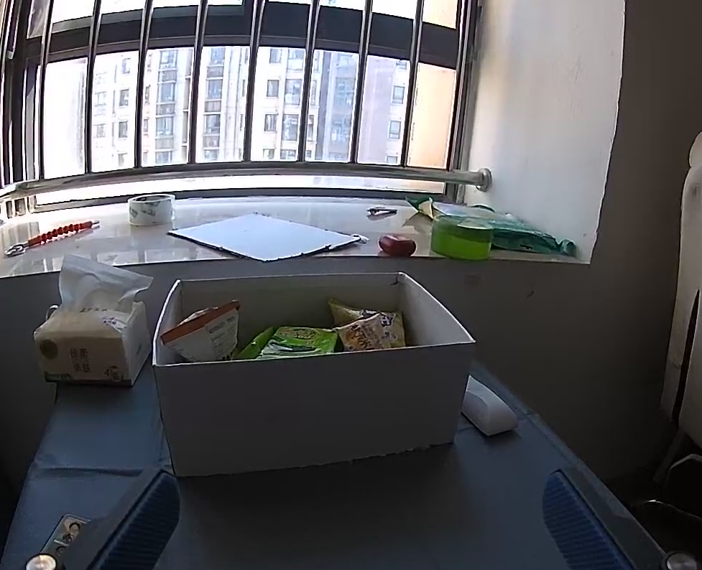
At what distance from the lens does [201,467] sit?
1.176ft

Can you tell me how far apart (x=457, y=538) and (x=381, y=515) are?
68 millimetres

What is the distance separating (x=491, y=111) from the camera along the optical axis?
42.56 inches

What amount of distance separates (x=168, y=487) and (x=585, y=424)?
1.089m

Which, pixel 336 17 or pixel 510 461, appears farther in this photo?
pixel 336 17

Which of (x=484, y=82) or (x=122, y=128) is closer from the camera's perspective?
(x=122, y=128)

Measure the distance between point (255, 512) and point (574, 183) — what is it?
82.6 centimetres

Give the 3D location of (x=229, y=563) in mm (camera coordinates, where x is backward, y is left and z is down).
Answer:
(-275, 94, 206)

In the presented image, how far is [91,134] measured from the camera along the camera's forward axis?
0.862m

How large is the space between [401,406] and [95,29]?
1.018 metres

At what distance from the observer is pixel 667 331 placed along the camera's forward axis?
89.5 cm

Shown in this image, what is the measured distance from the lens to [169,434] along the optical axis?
33.8cm

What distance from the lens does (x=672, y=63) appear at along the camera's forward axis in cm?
64.7

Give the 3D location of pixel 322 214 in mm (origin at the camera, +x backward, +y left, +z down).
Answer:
(-930, 59, -150)

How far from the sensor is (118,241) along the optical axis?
2.211 ft

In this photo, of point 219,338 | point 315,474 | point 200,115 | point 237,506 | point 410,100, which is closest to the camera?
point 237,506

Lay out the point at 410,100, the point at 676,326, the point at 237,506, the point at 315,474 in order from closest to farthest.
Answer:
the point at 237,506 → the point at 315,474 → the point at 676,326 → the point at 410,100

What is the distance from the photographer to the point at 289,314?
54.6 centimetres

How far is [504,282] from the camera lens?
73.1 cm

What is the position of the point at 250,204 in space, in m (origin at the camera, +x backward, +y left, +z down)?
(-0.984, 0.229, -0.186)

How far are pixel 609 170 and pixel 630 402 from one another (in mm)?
624

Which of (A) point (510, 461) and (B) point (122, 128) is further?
(B) point (122, 128)

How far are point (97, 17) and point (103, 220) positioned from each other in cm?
49.2
